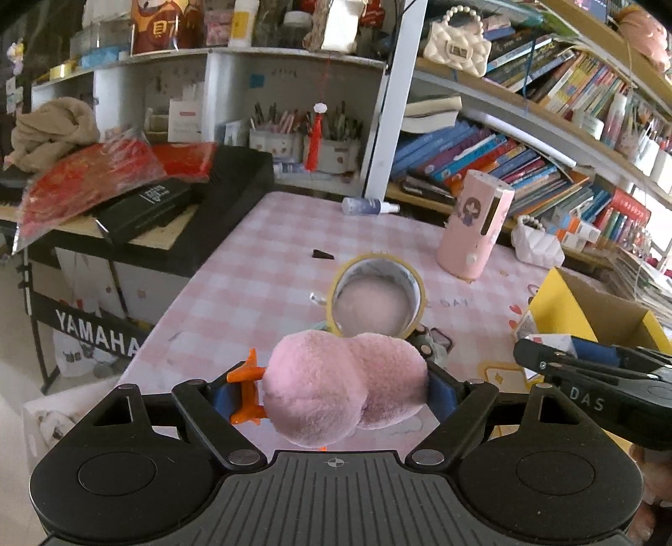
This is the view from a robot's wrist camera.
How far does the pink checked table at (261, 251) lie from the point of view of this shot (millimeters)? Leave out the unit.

434

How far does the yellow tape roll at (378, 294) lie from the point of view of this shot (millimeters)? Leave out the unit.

284

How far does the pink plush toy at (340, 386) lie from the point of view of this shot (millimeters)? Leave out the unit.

105

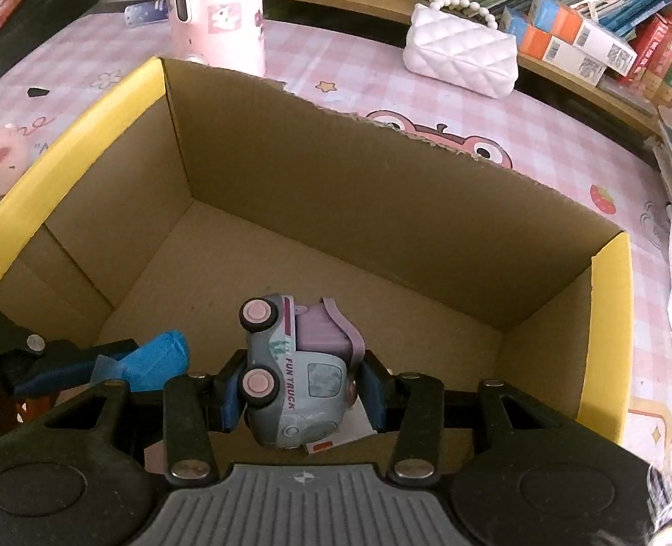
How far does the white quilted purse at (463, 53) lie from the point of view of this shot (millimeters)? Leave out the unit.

321

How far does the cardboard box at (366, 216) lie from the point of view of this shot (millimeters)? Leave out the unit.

188

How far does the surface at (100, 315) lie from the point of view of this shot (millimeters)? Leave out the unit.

191

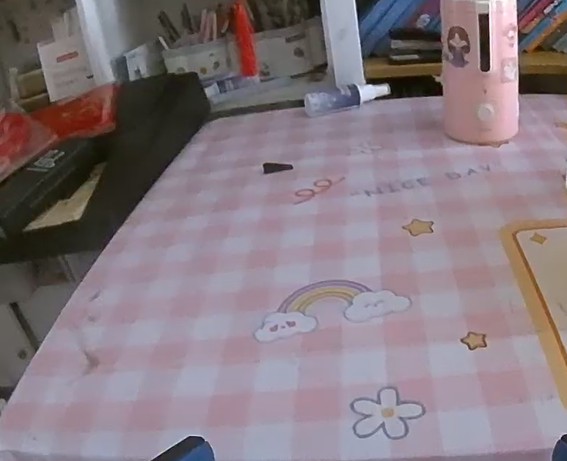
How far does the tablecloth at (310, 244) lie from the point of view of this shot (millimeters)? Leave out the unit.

440

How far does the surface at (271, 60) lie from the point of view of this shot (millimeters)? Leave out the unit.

892

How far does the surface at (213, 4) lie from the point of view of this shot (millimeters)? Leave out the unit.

973

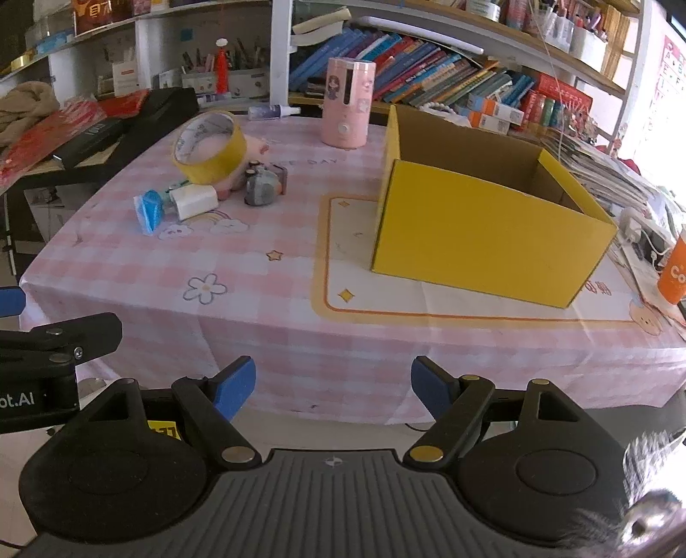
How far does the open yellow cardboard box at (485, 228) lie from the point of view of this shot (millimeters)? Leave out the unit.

245

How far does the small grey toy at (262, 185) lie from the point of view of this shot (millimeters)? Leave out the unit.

346

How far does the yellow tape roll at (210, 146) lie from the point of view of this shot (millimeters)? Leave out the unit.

341

